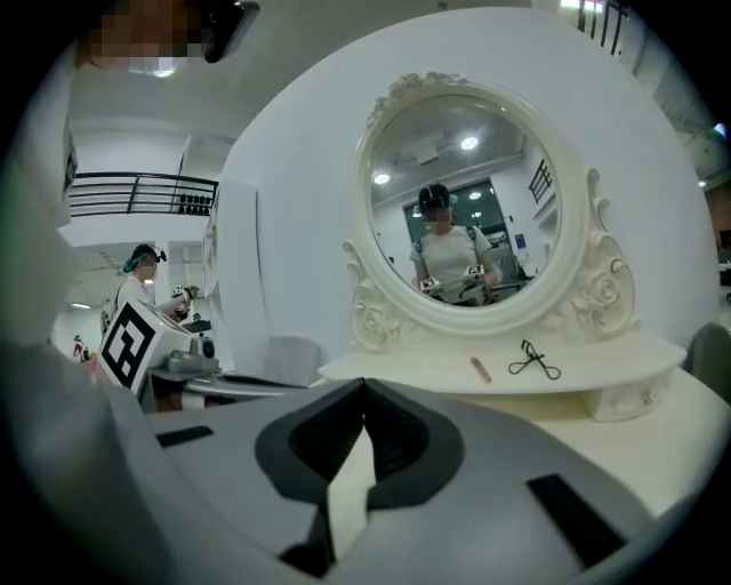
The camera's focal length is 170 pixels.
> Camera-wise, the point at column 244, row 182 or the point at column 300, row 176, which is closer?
The point at column 300, row 176
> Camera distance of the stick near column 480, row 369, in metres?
Approx. 0.255m
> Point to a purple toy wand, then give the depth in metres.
Purple toy wand not visible
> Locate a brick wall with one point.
Not in view
